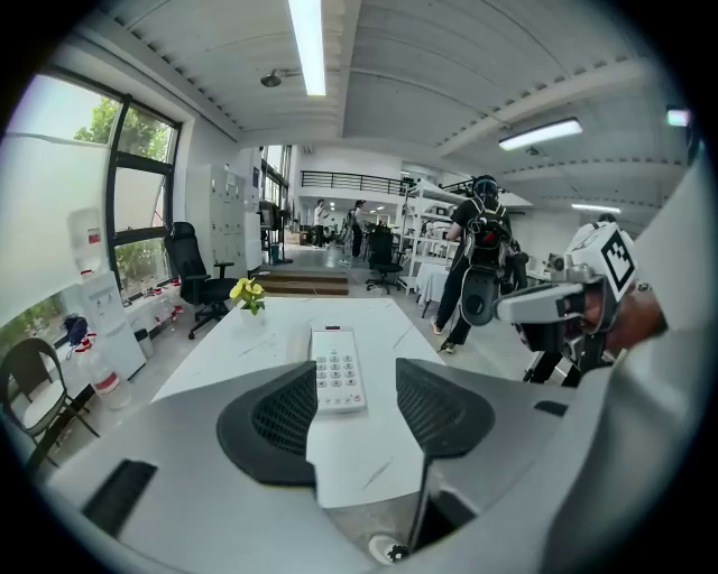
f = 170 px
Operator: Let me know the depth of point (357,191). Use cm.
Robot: Maybe 437.2 centimetres.
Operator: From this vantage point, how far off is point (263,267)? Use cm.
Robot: It's 320.6 centimetres away.
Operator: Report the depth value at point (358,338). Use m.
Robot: 0.512 metres or so.
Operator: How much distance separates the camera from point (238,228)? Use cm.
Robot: Close to 222.4 centimetres.
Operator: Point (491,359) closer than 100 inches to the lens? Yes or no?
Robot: yes
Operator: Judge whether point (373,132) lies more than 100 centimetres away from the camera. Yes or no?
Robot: yes
